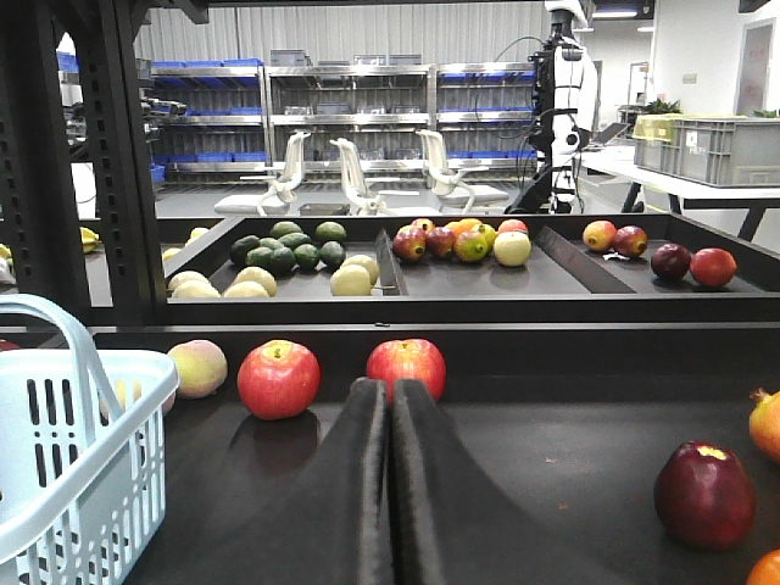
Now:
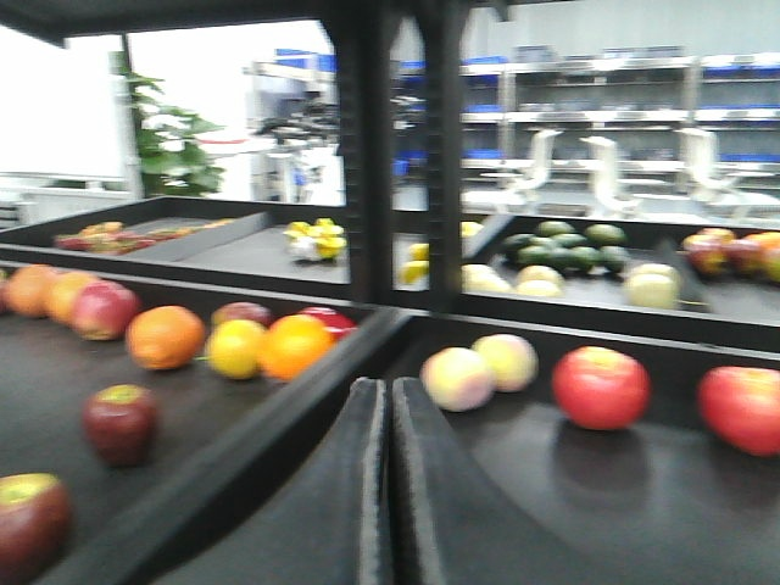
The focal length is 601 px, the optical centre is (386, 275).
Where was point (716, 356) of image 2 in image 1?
[385, 334]
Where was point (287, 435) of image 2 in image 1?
out of view
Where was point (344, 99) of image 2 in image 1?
out of view
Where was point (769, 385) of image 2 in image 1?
[415, 353]
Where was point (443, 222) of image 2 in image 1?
[119, 231]
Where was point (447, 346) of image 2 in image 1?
hidden
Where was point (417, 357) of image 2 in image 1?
hidden
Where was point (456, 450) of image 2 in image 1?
on the gripper
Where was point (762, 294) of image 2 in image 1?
[454, 274]
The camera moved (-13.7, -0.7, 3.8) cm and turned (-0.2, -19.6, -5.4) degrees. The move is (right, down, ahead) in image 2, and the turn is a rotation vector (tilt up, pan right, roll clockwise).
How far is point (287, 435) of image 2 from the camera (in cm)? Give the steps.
Match in image 1: out of view, so can't triangulate
Depth by eye ≈ 58.6 cm
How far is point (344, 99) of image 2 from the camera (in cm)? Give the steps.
Match in image 1: out of view, so can't triangulate
Depth by eye ≈ 88.4 cm
